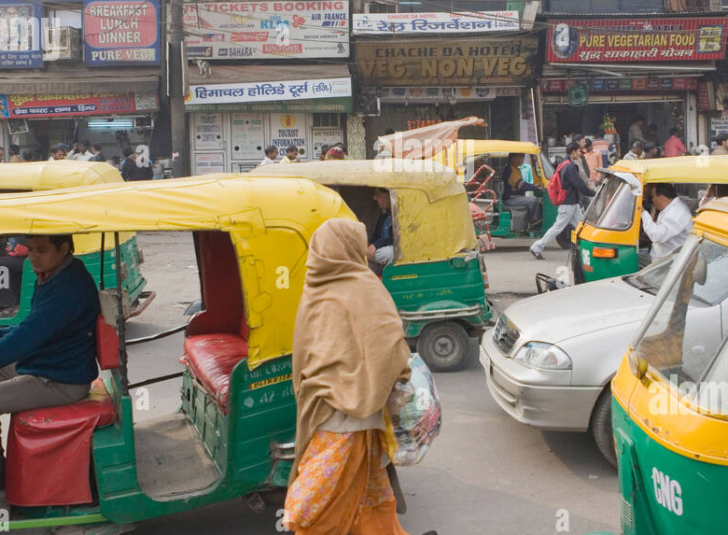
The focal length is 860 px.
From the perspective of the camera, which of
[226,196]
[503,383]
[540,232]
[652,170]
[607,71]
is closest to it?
[226,196]

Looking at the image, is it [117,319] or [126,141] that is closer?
[117,319]

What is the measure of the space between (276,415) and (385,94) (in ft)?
60.2

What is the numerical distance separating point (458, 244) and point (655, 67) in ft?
51.5

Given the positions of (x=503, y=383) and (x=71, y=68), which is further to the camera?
(x=71, y=68)

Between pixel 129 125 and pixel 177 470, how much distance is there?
19.0 metres

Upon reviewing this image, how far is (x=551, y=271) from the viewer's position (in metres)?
13.0

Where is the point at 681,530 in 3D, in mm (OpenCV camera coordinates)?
(1138, 940, 3097)

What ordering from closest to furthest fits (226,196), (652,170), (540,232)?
(226,196) → (652,170) → (540,232)

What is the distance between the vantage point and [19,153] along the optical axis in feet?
60.4

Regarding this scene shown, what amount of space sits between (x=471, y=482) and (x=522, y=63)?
17.6 metres

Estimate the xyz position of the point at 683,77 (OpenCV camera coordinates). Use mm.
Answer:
(8409, -4972, 21899)

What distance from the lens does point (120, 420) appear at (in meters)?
4.34

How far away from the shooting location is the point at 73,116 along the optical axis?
21.8m

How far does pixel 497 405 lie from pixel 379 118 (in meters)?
16.2

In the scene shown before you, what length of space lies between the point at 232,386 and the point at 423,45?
1814 cm

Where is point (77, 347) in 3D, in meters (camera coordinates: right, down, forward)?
(-1.42, 0.39, 4.43)

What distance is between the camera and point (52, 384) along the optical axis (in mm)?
4359

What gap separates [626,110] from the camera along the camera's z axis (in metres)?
22.7

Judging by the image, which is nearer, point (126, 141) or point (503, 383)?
point (503, 383)

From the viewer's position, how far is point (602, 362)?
5366 millimetres

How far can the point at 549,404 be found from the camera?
5.44m

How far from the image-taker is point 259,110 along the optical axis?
71.2ft
